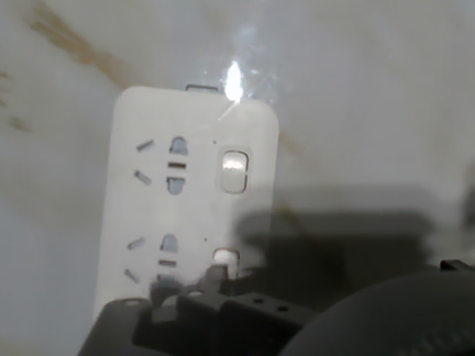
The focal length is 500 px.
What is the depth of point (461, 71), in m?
0.248
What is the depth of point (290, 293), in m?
0.247
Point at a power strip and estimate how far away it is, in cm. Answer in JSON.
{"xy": [191, 162], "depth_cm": 21.7}
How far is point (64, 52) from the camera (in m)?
0.245
